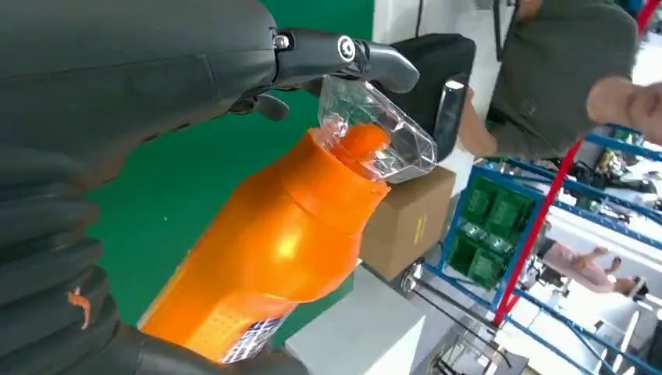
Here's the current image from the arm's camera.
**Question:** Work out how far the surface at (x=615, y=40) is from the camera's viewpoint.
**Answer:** 77.4 cm

